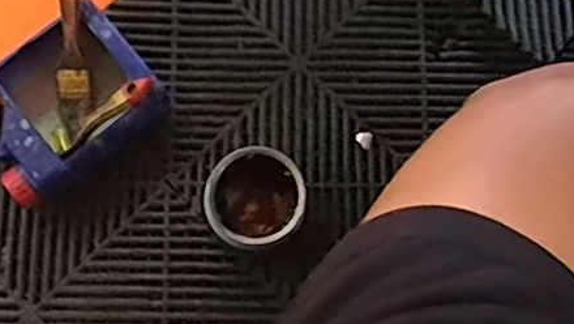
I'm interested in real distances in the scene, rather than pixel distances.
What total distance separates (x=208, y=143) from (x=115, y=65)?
0.131 metres

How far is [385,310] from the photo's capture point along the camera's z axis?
0.661 feet

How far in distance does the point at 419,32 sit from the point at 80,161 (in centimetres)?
41.6

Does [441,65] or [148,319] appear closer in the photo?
[148,319]

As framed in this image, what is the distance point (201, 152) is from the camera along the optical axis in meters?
0.825

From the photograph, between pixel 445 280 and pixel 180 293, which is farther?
pixel 180 293

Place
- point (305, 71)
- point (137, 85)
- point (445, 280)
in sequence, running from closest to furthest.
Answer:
point (445, 280)
point (137, 85)
point (305, 71)

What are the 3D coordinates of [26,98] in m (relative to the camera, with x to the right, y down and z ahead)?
(-0.282, -0.068, 0.791)

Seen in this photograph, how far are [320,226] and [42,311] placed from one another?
31.4 centimetres

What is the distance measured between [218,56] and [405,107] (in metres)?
0.222

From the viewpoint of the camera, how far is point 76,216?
0.792 m

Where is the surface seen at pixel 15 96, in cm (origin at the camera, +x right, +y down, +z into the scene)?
(-29.4, -7.1, 79.1)

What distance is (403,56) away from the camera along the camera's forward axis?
2.850 feet

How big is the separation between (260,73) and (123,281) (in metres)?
0.280

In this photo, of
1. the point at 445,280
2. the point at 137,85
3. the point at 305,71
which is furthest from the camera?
the point at 305,71

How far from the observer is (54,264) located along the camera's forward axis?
30.98 inches

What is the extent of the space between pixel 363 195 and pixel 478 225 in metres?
0.584

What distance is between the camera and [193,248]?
0.800 meters

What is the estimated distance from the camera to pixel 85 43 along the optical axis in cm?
78.1

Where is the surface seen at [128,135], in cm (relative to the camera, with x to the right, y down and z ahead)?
(-16.9, -2.8, 78.2)

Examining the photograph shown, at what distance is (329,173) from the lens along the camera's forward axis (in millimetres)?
829

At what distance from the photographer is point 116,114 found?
0.764 m
